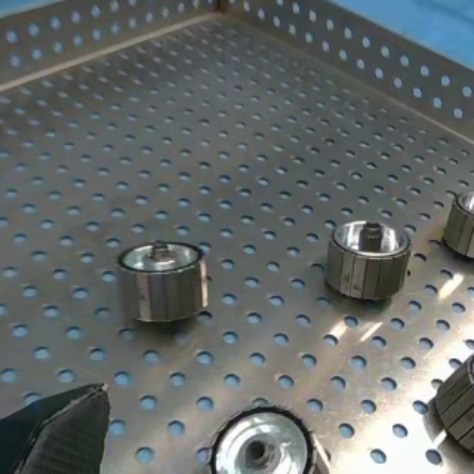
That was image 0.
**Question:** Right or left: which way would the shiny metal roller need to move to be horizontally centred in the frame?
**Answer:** Right

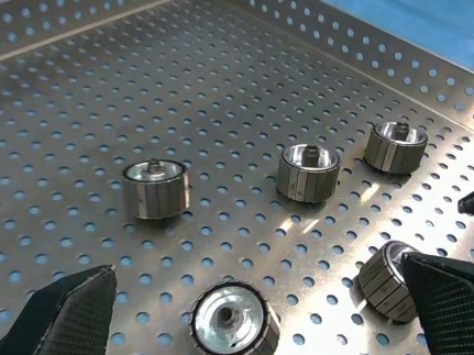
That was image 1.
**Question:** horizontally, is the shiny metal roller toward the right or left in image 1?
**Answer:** Left

